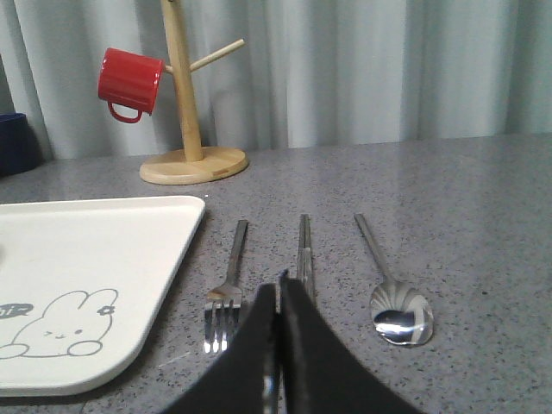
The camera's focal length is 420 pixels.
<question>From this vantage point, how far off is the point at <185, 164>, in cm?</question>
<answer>58.7</answer>
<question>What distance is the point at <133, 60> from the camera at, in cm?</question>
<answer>51.5</answer>
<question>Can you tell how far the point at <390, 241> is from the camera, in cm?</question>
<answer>36.6</answer>
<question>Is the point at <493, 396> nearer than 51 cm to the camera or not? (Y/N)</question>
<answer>Y</answer>
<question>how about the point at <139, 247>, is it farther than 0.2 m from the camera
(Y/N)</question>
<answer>Y</answer>
